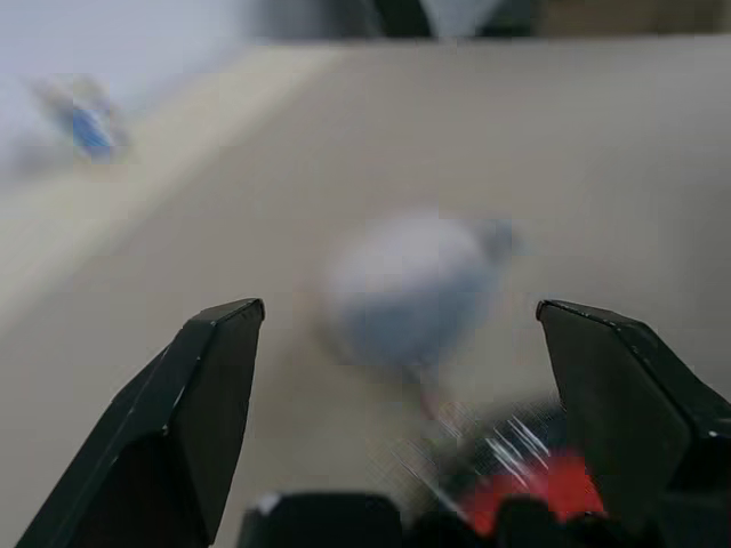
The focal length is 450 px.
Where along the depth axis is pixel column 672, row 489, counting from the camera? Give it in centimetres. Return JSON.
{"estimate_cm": 6}
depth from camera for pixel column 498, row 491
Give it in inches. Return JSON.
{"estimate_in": 7}
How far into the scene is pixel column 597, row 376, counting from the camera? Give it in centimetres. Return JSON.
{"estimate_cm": 8}
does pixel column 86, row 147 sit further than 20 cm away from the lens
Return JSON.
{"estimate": true}
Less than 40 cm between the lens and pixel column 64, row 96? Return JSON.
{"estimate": false}
